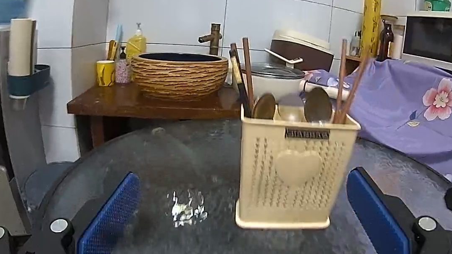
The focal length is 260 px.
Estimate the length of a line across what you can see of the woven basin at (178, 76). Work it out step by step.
Real size ≈ 34.5 cm
Edge pixels: (132, 76), (225, 76)
Apparent size = 225 - 132 = 93 px
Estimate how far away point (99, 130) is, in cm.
80.5
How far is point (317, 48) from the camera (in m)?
1.135
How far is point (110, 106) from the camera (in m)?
0.779
